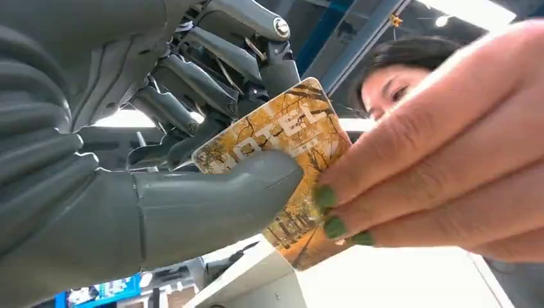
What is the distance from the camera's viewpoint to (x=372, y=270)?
0.207m

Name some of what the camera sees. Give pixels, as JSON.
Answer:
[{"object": "orange card", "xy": [276, 132]}]

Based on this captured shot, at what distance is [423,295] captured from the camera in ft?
0.697

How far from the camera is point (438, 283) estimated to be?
222mm

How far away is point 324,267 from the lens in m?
0.196

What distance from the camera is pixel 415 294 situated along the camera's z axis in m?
0.210

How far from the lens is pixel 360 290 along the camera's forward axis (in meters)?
0.196

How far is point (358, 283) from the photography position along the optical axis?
19.8 centimetres

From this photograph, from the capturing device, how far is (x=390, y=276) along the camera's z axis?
0.209m
